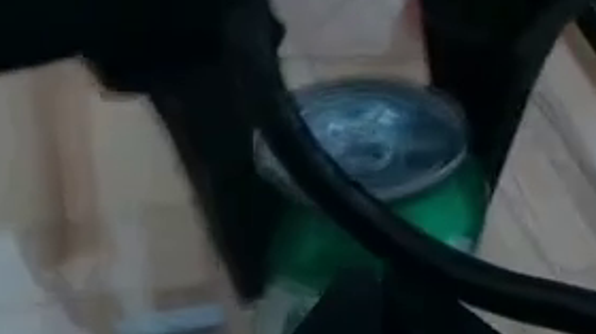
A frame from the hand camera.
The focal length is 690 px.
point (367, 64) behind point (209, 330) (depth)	112 mm.
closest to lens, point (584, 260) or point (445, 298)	Point (445, 298).
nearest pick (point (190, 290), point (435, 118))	Point (435, 118).
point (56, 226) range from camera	289 mm.
